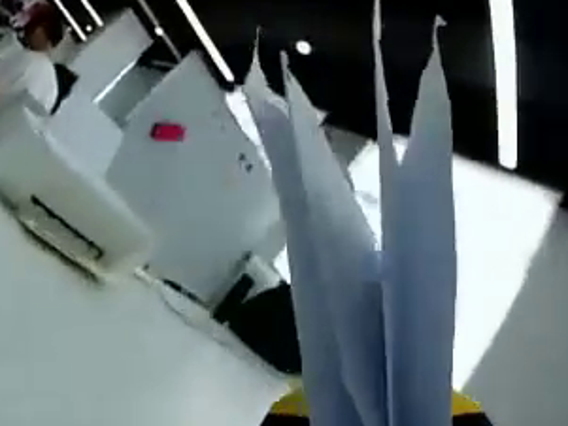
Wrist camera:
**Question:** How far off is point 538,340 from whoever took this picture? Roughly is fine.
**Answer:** It's 77 inches away.

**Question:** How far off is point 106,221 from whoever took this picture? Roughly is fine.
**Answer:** It's 33 inches away.

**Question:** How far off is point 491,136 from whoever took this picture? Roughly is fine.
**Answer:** It's 109 inches away.

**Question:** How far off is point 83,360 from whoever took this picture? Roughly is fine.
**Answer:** It's 17 inches away.

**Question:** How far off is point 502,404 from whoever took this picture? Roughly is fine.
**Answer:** It's 73 inches away.

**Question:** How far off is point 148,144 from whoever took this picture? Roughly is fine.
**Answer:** It's 47 inches away.

